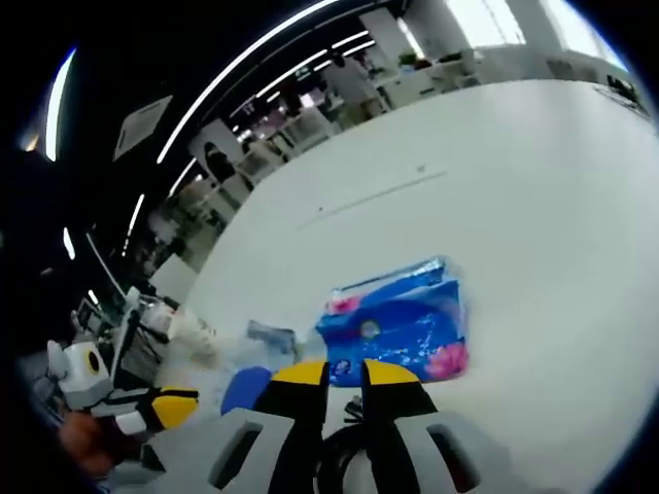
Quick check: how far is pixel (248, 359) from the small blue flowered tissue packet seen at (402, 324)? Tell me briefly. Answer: Roughly 196 mm.
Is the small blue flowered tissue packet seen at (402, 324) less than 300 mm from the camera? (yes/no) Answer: yes
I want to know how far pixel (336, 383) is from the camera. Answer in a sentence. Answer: Pixel (336, 383) sits about 174 mm away.
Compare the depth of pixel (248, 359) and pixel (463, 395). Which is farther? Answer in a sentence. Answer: Pixel (248, 359), it's more distant.
